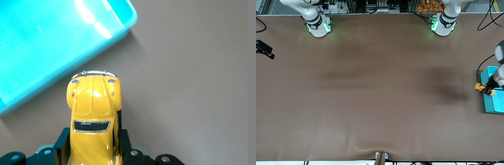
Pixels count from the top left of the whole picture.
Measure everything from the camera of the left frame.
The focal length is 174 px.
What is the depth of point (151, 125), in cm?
34.2
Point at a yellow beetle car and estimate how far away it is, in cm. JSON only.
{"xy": [94, 128], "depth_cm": 13.2}
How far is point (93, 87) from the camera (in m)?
0.14
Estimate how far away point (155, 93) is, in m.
0.34
